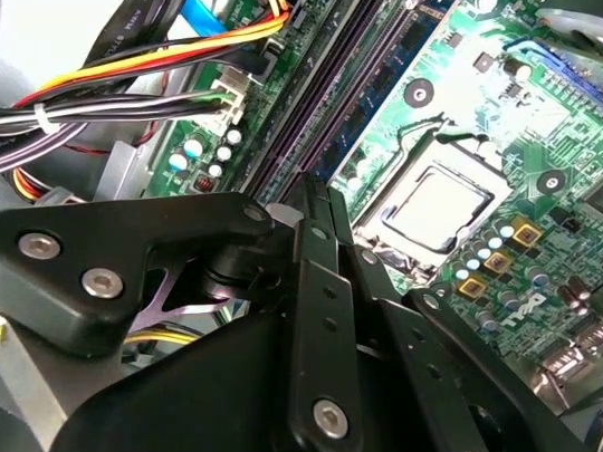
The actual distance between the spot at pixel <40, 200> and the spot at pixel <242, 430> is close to 0.159 m.
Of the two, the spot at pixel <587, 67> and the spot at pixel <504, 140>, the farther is the spot at pixel <504, 140>.
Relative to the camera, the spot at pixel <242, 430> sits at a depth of 0.063 m.
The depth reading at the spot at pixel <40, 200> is 0.179 m.
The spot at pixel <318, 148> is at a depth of 0.189 m.
